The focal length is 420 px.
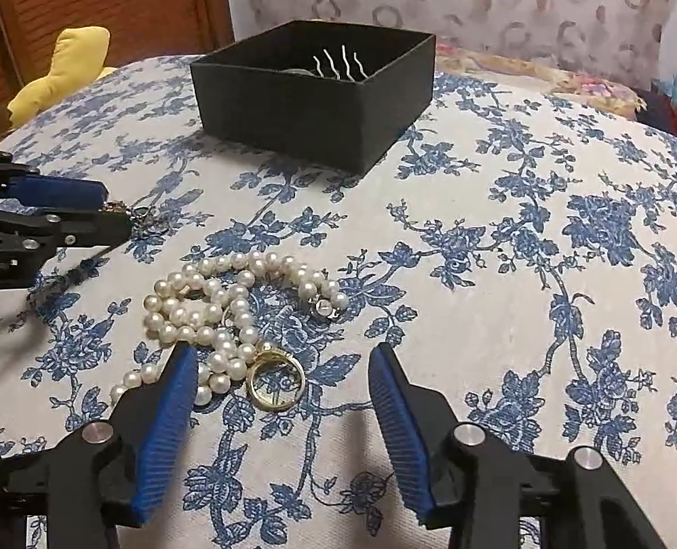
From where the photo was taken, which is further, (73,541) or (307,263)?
(307,263)

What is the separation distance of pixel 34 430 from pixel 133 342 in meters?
0.058

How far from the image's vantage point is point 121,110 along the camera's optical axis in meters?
0.332

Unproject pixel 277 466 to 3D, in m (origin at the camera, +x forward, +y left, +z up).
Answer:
(0.124, 0.018, -0.062)

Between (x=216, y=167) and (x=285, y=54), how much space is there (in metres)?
0.139

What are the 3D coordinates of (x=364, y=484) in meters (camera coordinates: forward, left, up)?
(0.120, -0.010, -0.066)

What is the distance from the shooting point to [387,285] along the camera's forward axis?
17.9 centimetres

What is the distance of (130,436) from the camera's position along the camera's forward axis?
0.225ft

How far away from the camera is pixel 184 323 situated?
16.0 cm

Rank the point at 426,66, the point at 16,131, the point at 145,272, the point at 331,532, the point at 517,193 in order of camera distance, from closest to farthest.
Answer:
the point at 331,532 → the point at 145,272 → the point at 517,193 → the point at 426,66 → the point at 16,131

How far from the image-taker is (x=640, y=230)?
20.0 centimetres

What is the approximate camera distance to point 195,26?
1134 millimetres

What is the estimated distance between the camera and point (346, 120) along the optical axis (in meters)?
0.212

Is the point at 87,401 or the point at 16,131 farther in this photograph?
the point at 16,131

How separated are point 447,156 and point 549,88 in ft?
3.473

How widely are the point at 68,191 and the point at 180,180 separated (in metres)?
0.071

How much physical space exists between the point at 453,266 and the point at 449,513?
131 mm

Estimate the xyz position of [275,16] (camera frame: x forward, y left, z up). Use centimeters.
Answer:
(198.9, 31.1, 143.3)

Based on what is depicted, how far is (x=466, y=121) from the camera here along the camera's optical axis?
28.5 centimetres

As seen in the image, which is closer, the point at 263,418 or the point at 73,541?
the point at 73,541

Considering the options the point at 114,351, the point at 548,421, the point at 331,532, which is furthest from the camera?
the point at 114,351

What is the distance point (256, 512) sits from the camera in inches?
4.45

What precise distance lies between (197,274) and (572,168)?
0.240 metres
